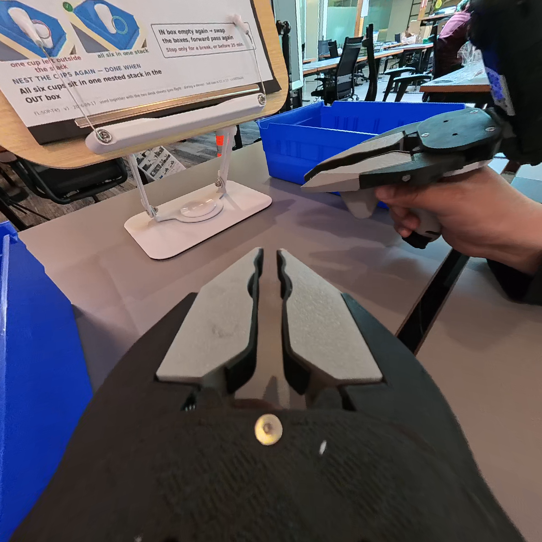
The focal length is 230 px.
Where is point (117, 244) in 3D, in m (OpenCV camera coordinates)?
(-0.238, -0.041, 0.353)

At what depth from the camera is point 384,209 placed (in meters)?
0.356

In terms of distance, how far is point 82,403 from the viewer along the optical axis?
0.163 m

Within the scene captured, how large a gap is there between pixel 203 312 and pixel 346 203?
206mm

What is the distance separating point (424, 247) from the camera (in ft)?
0.929

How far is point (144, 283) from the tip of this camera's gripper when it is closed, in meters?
0.207

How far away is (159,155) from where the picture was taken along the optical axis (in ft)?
6.756

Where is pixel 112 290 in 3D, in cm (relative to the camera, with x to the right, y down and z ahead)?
(-19.6, 2.4, 28.2)

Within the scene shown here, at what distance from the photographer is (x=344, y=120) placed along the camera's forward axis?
0.498m

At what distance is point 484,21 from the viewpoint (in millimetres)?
134

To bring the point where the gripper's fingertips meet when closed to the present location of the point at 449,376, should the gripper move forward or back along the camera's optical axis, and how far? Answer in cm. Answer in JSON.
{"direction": "forward", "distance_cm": 2.3}

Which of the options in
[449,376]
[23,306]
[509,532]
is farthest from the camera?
[449,376]

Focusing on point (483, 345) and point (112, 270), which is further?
point (112, 270)

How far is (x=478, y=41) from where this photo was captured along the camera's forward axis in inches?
5.81

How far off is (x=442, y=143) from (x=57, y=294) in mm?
380

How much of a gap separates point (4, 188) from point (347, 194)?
13.484ft

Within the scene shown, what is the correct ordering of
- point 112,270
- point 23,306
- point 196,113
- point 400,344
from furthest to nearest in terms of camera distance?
1. point 112,270
2. point 196,113
3. point 23,306
4. point 400,344

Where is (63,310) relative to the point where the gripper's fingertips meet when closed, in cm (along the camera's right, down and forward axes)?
(-21.0, 5.5, 7.9)

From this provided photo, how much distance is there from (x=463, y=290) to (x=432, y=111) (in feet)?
1.128

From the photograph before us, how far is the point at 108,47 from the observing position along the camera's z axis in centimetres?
21.5

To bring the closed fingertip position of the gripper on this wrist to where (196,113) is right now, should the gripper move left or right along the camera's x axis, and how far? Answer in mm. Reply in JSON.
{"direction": "left", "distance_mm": 81}

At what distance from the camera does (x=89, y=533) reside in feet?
0.122

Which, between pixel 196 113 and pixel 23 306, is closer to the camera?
pixel 23 306

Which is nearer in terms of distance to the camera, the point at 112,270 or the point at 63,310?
the point at 63,310

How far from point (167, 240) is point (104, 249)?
0.325 feet

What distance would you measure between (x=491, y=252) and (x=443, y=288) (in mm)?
51

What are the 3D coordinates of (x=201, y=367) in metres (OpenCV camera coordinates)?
(-0.020, 0.028, 0.066)
